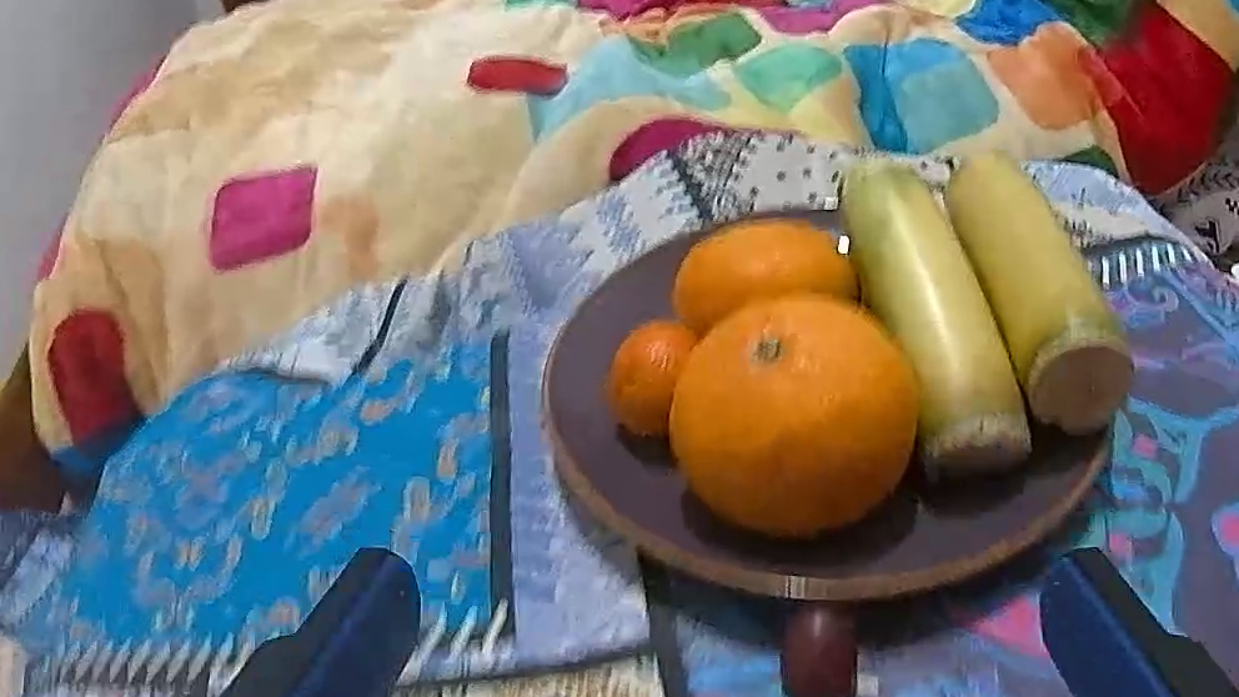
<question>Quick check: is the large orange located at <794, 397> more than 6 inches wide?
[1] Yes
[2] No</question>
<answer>[2]</answer>
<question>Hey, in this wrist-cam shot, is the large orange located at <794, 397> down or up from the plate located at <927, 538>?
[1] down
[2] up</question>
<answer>[2]</answer>
